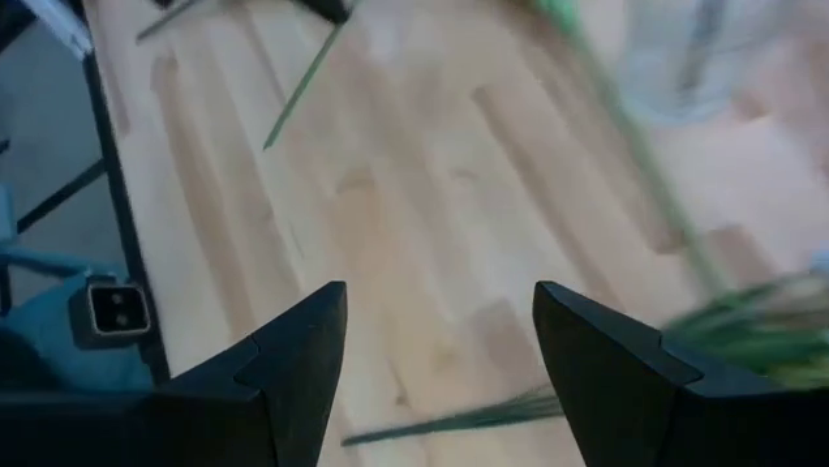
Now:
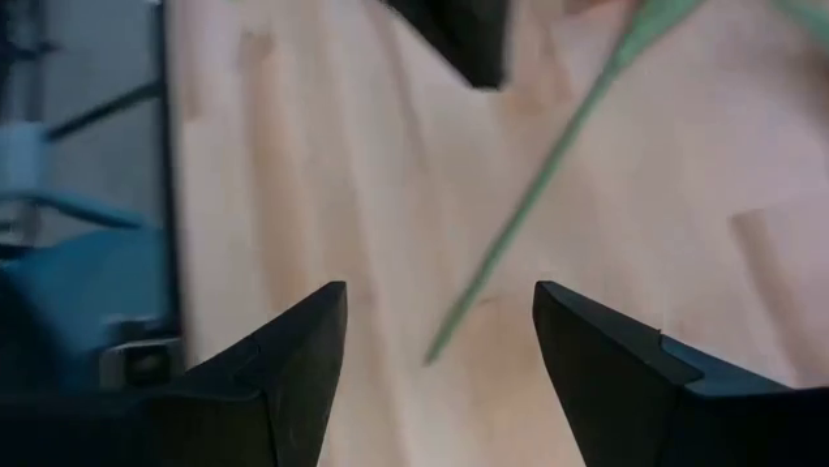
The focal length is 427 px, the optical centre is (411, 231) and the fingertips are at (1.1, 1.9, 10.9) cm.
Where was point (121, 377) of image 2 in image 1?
[92, 314]
